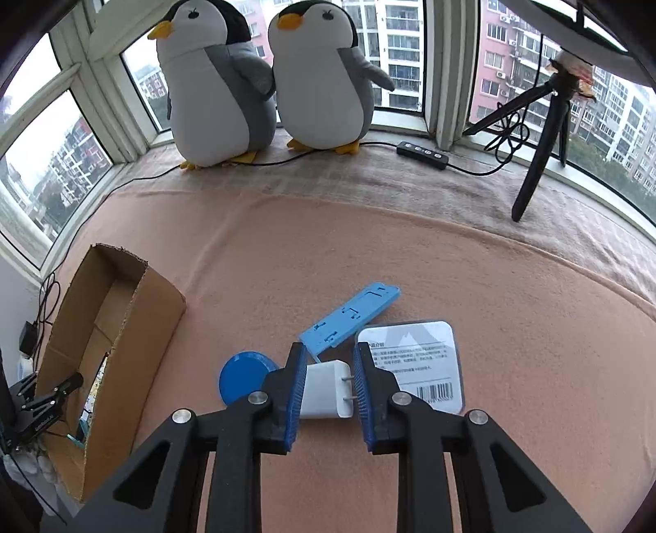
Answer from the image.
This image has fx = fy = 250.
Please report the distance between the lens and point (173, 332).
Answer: 8.2 inches
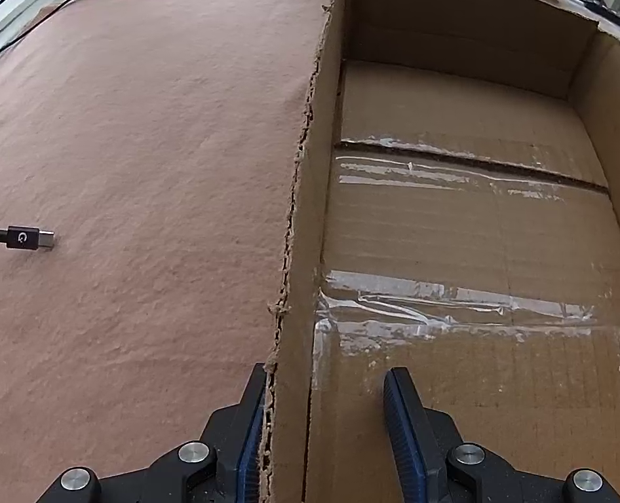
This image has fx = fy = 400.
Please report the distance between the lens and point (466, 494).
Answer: 2.6 inches
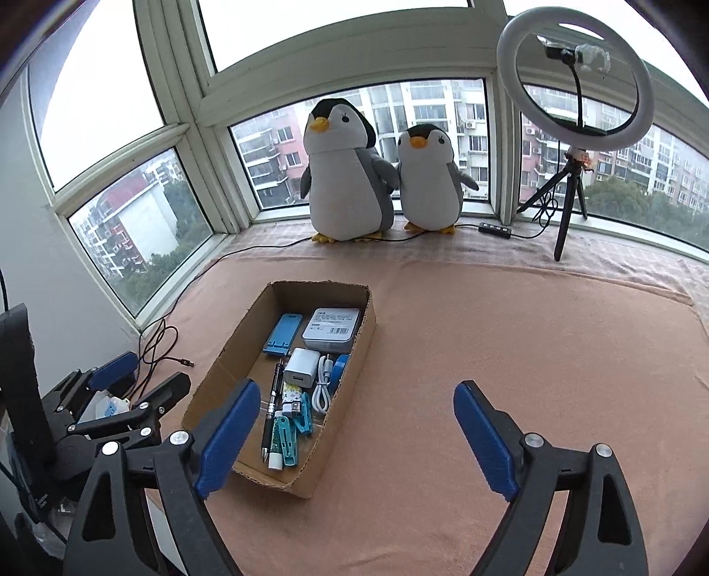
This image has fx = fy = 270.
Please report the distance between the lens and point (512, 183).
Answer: 17.8 inches
